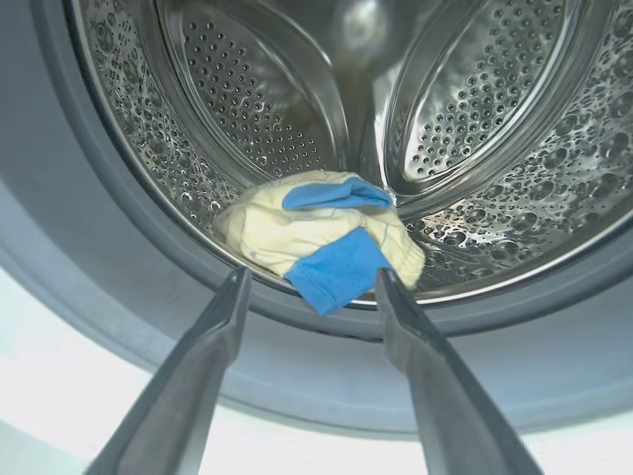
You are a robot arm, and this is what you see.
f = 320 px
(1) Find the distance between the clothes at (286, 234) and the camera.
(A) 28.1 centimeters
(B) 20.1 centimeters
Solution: (B)
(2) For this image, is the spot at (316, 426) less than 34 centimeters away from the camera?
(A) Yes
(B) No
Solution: (A)
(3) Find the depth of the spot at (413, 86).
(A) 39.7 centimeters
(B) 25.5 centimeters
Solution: (A)
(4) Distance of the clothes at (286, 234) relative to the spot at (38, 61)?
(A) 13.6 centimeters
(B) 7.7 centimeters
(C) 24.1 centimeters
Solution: (A)
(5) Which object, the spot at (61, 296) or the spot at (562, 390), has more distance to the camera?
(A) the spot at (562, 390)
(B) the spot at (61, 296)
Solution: (A)
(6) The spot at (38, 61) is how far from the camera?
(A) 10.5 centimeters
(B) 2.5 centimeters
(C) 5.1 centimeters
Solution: (A)
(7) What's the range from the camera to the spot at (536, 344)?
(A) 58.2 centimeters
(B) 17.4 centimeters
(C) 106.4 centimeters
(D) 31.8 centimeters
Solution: (B)
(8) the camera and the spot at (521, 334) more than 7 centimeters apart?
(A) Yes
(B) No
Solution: (A)
